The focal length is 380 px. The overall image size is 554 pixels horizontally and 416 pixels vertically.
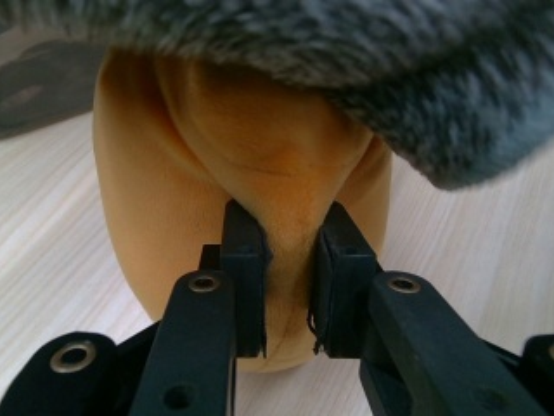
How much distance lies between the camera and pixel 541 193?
0.222m

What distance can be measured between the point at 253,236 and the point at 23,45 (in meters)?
0.245

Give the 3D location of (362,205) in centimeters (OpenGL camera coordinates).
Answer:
(3.0, 0.1, -13.7)

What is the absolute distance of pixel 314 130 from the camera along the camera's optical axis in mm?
82

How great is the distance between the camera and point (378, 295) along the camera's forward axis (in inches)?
2.90

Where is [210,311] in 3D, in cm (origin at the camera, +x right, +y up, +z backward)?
(-1.2, -1.8, -6.6)

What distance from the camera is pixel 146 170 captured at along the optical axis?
110mm

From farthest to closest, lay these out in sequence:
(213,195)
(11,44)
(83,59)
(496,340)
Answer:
(83,59) → (11,44) → (496,340) → (213,195)

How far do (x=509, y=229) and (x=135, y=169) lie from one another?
19.4 cm

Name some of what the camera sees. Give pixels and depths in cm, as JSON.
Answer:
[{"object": "orange cloth", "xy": [229, 165], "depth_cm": 8.6}]

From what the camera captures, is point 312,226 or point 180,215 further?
point 180,215

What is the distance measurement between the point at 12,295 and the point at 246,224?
180mm

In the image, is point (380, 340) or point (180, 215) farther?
point (180, 215)

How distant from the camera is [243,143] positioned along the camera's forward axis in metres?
0.082

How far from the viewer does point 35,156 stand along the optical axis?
0.262m

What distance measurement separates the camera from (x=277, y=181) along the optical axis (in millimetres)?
85

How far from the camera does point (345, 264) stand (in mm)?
79

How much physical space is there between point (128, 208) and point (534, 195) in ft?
0.716
